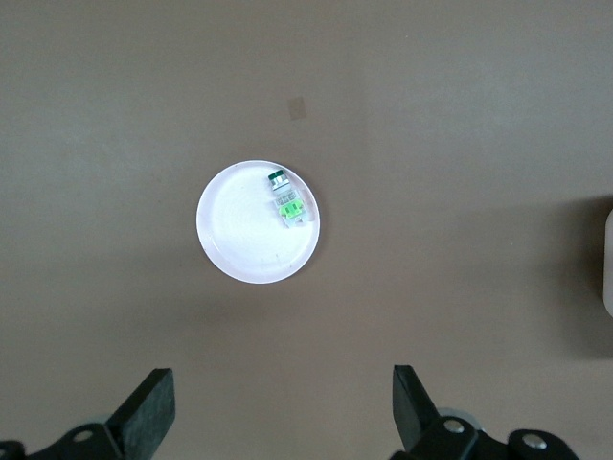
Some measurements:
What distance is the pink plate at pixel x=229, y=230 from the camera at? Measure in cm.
approximately 56.9 centimeters
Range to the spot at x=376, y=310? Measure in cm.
approximately 58.2 centimeters
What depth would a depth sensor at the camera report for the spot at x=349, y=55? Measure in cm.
approximately 52.3 centimeters
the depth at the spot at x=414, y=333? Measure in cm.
approximately 58.5 centimeters
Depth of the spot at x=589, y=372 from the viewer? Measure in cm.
approximately 58.3 centimeters
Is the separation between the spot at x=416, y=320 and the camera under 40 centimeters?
nope
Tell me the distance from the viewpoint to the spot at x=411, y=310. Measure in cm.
approximately 57.9 centimeters
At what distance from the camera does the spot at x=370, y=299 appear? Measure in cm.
approximately 57.9 centimeters
